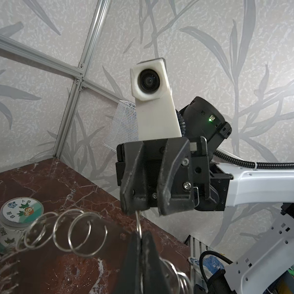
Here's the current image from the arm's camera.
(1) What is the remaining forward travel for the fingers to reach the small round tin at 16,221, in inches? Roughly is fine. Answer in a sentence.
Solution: Looking down the gripper's axis, the fingertips are behind the small round tin at 16,221 by 7 in.
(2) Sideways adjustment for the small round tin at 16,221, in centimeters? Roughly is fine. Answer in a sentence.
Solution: The horizontal offset in the image from the tool tip to the small round tin at 16,221 is 26 cm to the left.
